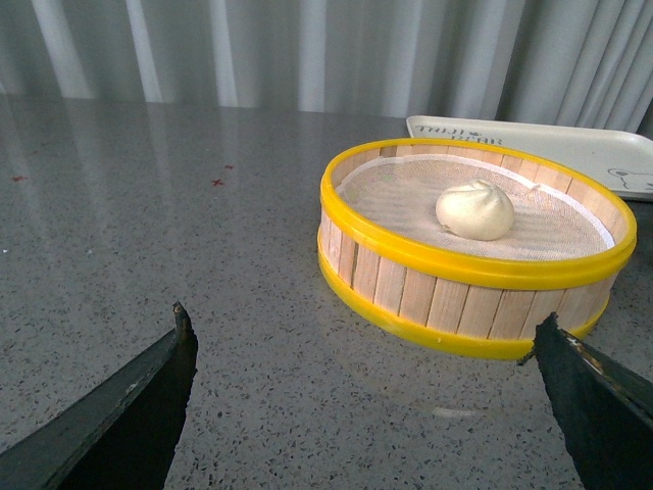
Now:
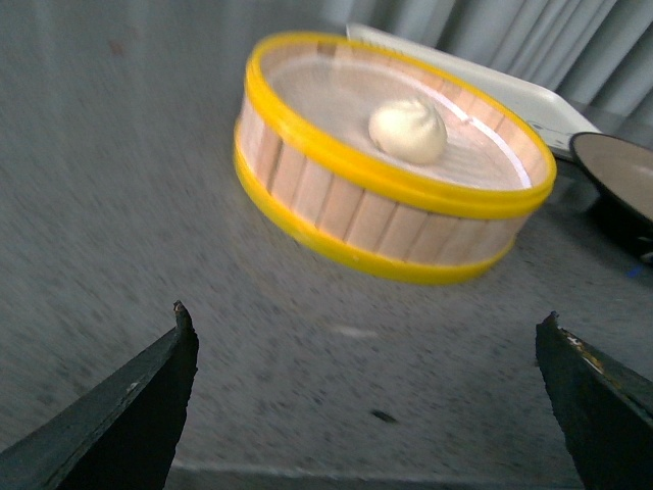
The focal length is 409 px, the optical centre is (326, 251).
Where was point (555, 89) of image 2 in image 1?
[637, 129]
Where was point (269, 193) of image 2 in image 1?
[352, 289]
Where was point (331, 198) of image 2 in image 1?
[407, 288]
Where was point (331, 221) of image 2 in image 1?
[410, 308]
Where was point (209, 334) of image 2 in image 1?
[312, 425]
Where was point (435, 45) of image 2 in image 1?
[494, 116]
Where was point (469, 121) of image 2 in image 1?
[537, 188]
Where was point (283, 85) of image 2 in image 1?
[354, 190]
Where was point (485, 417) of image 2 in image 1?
out of view
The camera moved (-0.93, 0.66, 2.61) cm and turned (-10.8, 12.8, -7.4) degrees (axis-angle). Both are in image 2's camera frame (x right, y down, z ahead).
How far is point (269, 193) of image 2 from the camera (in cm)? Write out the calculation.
Match in image 1: (352, 289)
Lens distortion: small
With the camera's turn undone = (352, 289) rotated by (10.8, -12.8, 7.4) degrees = (260, 209)
Disparity in y = 209 - 193 = 16 px
Pixels from centre = 209 - 251 = -42 px
Depth = (focal length * move down - pixels from centre * move ahead) / disparity = (409 * 0.66 - (-42) * 2.61) / 16 = (269.94 - (-109.62)) / 16 = 379.56 / 16 = 23.7 cm
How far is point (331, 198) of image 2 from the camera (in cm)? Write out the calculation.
Match in image 1: (407, 288)
Lens distortion: small
With the camera's turn undone = (407, 288) rotated by (10.8, -12.8, 7.4) degrees = (314, 215)
Disparity in x = 314 - 331 = -17 px
Pixels from centre = 314 - 326 = -12 px
Depth = (focal length * move right - pixels from centre * move ahead) / disparity = (409 * (-0.93) - (-12) * 2.61) / (-17) = (-380.37 - (-31.32)) / (-17) = -349.05 / (-17) = 20.5 cm
